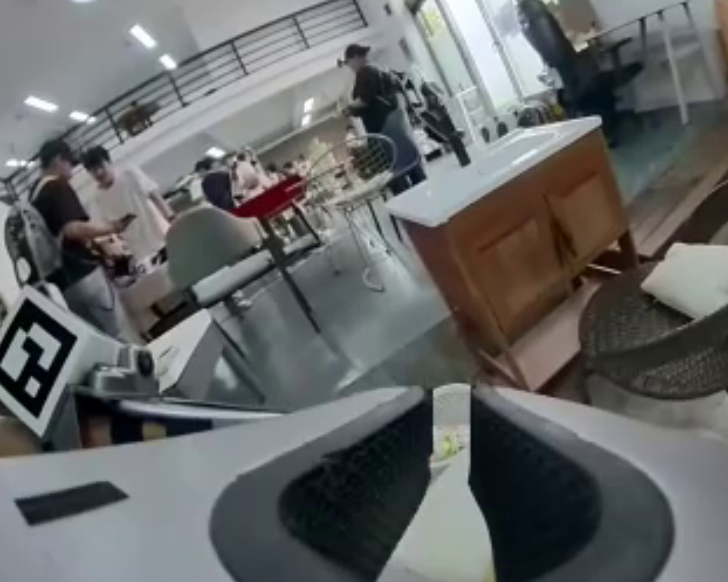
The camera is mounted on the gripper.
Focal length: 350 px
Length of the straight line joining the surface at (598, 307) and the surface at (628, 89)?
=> 260 centimeters.
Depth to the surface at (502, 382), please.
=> 133 centimeters.
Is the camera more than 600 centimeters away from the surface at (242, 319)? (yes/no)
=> No.
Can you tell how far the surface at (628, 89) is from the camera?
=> 203 centimeters.
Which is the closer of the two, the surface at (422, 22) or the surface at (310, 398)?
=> The surface at (310, 398).
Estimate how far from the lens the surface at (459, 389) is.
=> 106 centimeters.
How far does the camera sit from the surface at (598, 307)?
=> 76 centimeters.
